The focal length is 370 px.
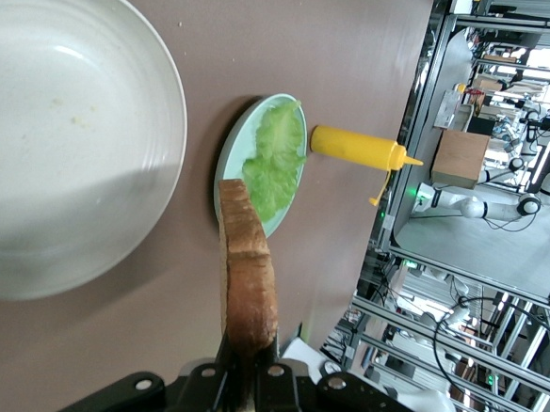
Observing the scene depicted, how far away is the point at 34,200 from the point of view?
9.10 inches

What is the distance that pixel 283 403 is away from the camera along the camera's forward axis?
0.314 ft

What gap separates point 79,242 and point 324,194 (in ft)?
1.882

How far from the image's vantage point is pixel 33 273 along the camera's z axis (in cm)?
23.7

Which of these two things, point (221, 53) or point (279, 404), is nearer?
point (279, 404)

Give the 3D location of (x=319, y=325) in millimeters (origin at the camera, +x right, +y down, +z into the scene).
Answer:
(140, 376, 1141)

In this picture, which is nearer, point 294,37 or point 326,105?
point 294,37

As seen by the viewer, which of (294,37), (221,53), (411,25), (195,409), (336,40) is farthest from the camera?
(411,25)

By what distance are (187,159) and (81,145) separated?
124mm

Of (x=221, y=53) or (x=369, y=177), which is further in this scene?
(x=369, y=177)

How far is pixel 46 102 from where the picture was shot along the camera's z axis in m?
0.221

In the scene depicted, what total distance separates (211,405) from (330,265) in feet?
3.100

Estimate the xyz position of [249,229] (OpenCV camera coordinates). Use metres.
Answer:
(-0.011, 0.010, 0.155)

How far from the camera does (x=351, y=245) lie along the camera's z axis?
1196 mm

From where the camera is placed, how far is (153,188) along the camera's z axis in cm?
31.3

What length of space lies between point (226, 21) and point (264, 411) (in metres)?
0.351

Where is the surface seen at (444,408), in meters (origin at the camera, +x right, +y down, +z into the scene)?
(0.374, 0.449, 0.801)

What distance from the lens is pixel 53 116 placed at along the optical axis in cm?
22.7

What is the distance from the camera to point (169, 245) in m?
0.381

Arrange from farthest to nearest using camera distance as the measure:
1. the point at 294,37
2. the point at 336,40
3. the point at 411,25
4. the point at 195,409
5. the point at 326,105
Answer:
the point at 411,25, the point at 326,105, the point at 336,40, the point at 294,37, the point at 195,409

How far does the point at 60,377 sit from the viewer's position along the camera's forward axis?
1.006 ft

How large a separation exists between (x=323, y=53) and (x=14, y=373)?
53.9cm

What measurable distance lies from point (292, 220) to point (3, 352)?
18.67 inches
